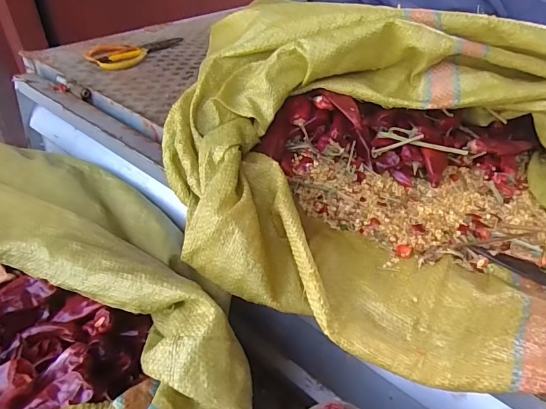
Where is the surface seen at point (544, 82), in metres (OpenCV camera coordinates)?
(0.285, -0.128, 0.428)

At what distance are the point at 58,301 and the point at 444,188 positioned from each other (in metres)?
0.437

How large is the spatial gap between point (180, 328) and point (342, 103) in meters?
0.287

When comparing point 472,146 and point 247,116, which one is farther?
point 472,146

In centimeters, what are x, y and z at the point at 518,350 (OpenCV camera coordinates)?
(19.1, 11.3, 31.8)

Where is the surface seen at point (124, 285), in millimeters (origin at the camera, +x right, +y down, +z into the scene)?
(-132, 72, 369)

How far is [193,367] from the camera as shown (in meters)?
0.324

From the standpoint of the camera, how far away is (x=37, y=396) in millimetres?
335

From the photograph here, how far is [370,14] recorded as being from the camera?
1.378ft

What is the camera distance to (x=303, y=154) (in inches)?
18.71

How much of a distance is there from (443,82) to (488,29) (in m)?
0.064

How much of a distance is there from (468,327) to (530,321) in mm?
57

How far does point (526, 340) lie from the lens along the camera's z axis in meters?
0.325

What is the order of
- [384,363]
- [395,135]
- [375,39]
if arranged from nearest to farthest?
[384,363] < [375,39] < [395,135]

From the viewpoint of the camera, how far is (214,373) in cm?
32.4

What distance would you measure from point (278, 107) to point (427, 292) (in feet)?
0.796

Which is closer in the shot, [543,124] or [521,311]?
[521,311]

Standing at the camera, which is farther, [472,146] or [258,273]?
[472,146]

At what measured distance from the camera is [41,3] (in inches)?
49.94

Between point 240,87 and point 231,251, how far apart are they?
195 millimetres

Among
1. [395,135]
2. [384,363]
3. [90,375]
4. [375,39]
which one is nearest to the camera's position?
[384,363]

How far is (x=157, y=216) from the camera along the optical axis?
53.3 cm

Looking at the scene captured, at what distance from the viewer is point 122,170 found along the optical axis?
648mm
